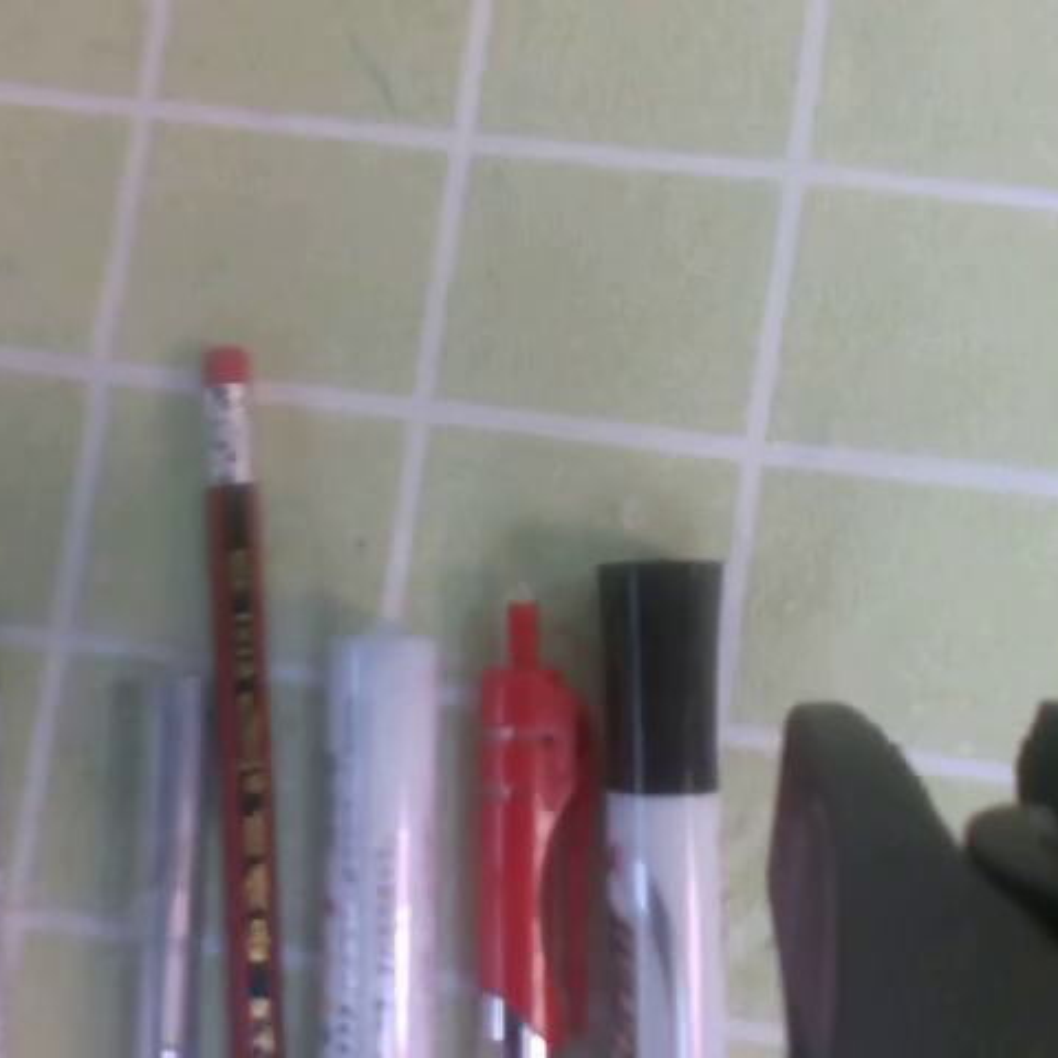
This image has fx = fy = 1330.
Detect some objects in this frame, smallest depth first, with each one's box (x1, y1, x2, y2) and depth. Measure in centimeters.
1. white marker: [600, 562, 725, 1058]; 17.5 cm
2. silver metal pen: [134, 677, 209, 1058]; 18.7 cm
3. red pen: [203, 348, 287, 1058]; 18.9 cm

